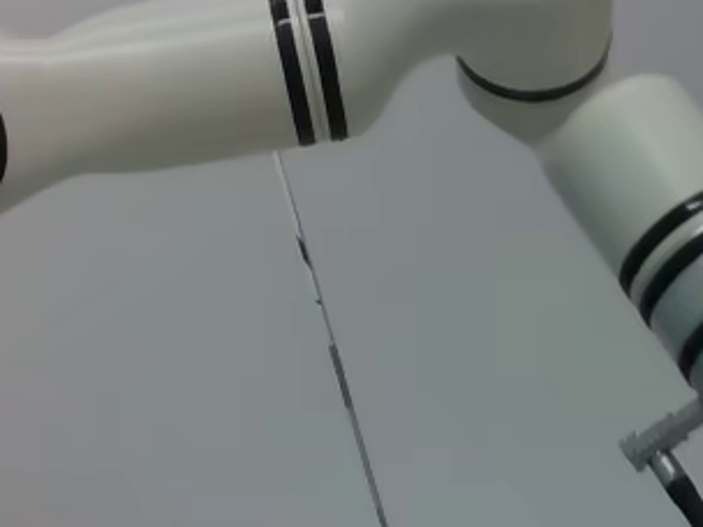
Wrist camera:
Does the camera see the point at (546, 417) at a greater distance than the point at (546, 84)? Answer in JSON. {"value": true}
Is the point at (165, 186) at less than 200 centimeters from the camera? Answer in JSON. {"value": true}
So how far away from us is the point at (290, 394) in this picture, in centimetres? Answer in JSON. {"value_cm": 92.2}
